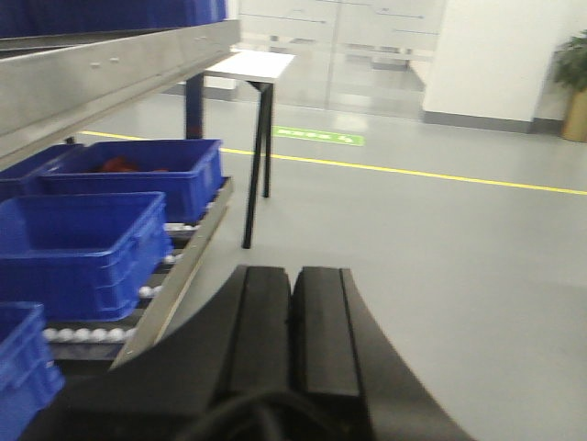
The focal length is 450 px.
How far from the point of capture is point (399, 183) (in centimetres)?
281.5

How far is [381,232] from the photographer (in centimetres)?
215.9

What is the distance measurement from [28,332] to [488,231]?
2111 millimetres

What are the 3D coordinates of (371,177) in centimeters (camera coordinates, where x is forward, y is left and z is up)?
(286.6, -55.0, 14.4)

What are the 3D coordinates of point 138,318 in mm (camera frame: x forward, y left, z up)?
(1017, 324, -262)

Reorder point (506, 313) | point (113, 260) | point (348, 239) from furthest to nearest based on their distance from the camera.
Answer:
point (348, 239), point (506, 313), point (113, 260)

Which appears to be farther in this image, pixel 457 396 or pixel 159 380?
pixel 457 396

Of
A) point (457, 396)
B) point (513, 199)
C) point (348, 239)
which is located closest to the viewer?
point (457, 396)

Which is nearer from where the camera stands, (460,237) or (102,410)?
(102,410)

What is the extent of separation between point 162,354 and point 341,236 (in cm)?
202.5

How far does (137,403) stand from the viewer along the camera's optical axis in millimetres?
67

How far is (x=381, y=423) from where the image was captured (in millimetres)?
70

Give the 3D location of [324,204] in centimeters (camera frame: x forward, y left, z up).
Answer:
(241.3, -21.5, -2.0)

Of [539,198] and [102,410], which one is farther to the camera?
[539,198]

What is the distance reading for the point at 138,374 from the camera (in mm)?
76

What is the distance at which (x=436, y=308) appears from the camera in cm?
162.6

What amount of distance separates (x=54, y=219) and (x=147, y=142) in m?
0.544

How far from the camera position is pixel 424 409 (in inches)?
2.93

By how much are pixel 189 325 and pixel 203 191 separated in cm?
143.0

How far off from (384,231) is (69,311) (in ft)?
5.008

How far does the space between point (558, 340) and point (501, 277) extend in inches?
14.33

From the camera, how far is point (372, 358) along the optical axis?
0.088m

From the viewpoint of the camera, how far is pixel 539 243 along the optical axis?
2223 millimetres
